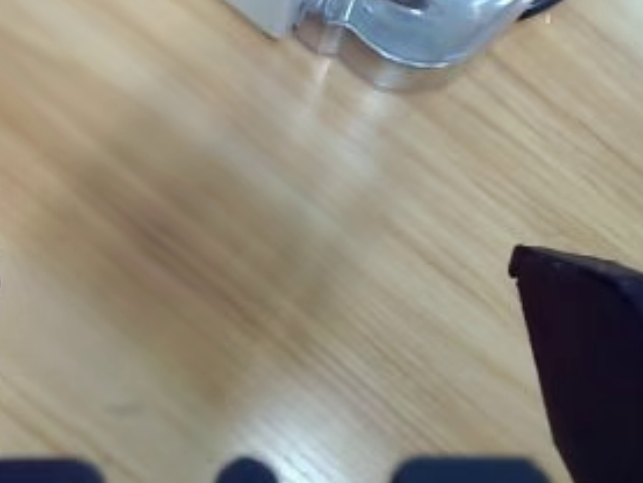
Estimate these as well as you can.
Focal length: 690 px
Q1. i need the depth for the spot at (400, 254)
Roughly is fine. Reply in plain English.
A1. Depth: 28 cm.

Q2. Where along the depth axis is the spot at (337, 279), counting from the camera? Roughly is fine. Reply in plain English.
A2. 27 cm or so.

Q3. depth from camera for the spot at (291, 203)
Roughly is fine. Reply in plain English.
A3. Maybe 28 cm.

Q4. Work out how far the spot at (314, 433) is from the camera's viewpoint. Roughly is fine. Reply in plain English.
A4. 26 cm or so.

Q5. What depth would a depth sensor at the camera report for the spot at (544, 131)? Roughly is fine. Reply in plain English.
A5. Its depth is about 30 cm.

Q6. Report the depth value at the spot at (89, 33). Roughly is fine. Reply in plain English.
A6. Maybe 27 cm.

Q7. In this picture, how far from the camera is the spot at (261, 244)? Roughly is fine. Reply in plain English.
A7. Maybe 27 cm.

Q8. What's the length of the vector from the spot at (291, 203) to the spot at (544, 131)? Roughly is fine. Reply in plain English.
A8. approx 11 cm

